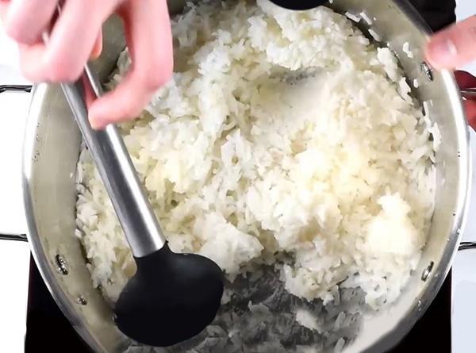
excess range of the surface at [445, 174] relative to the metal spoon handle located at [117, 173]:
109 millimetres
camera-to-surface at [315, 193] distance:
788 millimetres
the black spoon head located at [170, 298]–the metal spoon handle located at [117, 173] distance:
113 millimetres
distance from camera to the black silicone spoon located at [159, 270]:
703 millimetres
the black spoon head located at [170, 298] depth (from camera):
723 millimetres
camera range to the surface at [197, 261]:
731 millimetres
